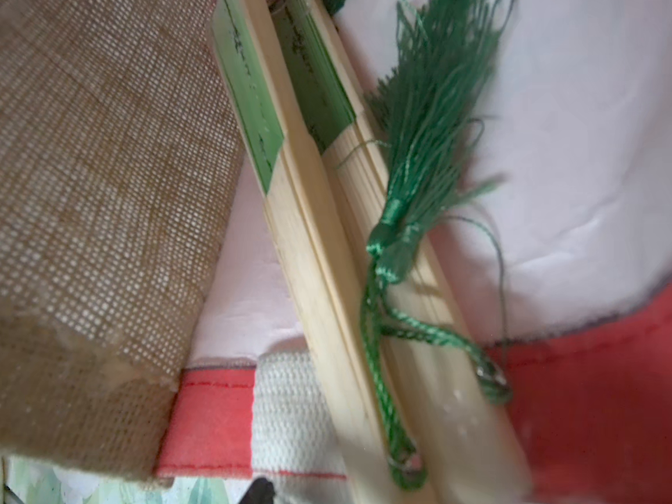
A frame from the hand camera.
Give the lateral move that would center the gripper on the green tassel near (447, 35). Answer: 24mm right, roughly.
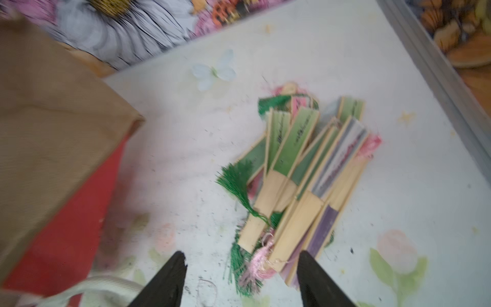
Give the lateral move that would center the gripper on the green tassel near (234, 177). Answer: 13mm left, roughly.
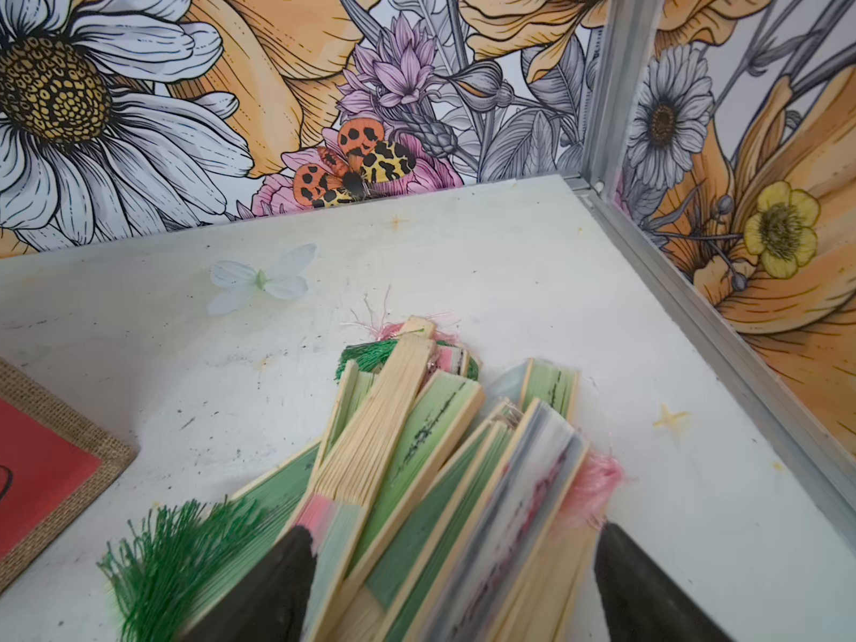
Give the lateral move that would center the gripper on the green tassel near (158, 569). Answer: 125mm left, roughly.
